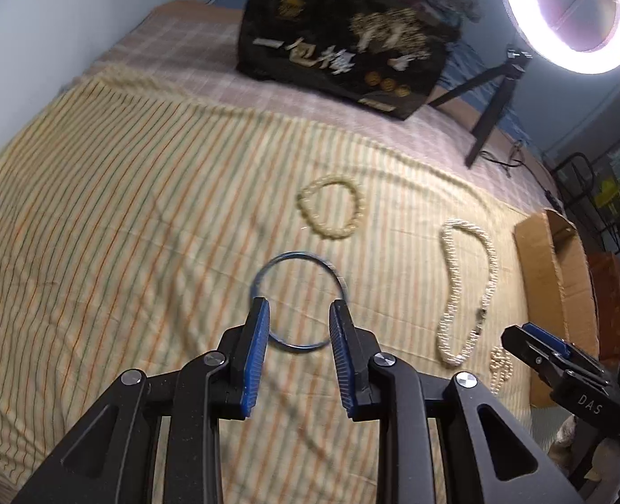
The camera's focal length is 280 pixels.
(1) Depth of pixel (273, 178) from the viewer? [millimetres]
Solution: Roughly 220 millimetres.
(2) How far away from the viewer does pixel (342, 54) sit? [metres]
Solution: Estimated at 0.243 metres.
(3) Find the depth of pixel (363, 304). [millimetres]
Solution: Pixel (363, 304) sits about 206 millimetres away.
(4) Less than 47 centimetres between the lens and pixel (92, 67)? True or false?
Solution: true
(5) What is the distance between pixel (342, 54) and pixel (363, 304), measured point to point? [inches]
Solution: roughly 10.1 inches
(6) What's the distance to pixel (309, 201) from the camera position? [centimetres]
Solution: I'd estimate 22.2 centimetres.
